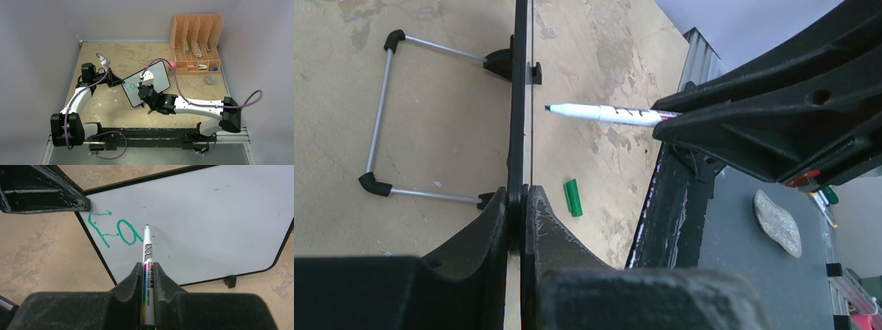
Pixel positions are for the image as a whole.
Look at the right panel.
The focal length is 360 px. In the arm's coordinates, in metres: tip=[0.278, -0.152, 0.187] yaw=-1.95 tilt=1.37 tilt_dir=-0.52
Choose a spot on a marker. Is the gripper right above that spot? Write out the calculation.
Marker: at (599, 112)
Spot straight below the gripper: (404, 256)
Offset right in the picture ≈ 0.053 m
Offset up in the picture ≈ 0.061 m
Picture right, in the arm's axes = (cos(yaw), sin(yaw)) = (cos(-1.95), sin(-1.95)) = (-0.370, -0.929)
Picture up, in the arm's axes = (-sin(yaw), cos(yaw)) = (0.929, -0.370)
Move = offset right * picture right + offset up * picture up = 0.053 * (-0.370, -0.929) + 0.061 * (0.929, -0.370) = (0.037, -0.072) m
Target = tip + move = (0.278, -0.152) + (0.037, -0.072) = (0.315, -0.224) m
Distance to move = sqrt(0.037^2 + (-0.072)^2) = 0.081 m
Lined up (within 0.02 m)? 0.081 >= 0.02, so no
